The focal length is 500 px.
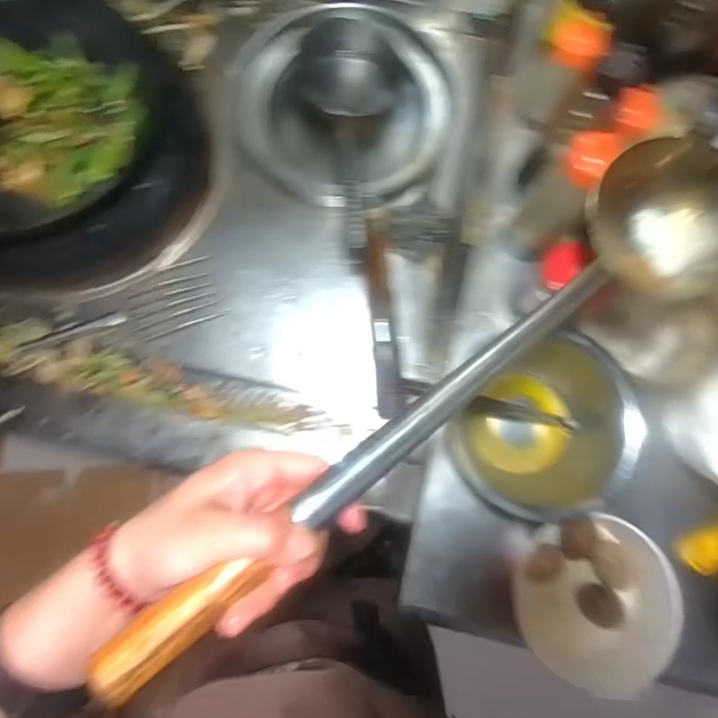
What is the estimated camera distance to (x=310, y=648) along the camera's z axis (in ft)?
1.78

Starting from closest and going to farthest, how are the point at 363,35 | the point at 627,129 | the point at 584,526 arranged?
the point at 627,129 < the point at 584,526 < the point at 363,35

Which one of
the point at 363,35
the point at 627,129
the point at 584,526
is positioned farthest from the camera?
the point at 363,35

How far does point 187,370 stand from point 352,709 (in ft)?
1.67

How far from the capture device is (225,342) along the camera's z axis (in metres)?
0.71

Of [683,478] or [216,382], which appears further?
[216,382]

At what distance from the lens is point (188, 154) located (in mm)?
707

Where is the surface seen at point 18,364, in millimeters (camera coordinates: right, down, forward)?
(-464, 6, 690)

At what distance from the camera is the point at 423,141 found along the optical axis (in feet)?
2.38

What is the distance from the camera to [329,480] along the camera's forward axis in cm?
28.3

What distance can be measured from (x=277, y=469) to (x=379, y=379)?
387mm

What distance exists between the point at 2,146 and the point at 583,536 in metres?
0.90

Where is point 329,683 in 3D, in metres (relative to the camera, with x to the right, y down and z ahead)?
(-0.018, 0.197, 0.314)

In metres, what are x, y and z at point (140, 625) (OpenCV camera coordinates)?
(-0.105, 0.128, 0.250)

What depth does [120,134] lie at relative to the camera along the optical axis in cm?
67.8

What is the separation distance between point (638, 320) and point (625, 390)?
0.17 m

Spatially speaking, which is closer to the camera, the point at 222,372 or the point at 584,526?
the point at 584,526

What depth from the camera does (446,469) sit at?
0.59 m

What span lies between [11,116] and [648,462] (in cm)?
94.4

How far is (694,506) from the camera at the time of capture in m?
0.58

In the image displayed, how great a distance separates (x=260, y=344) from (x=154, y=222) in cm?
22.0

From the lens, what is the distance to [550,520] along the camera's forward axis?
520 mm

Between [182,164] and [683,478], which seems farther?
[182,164]
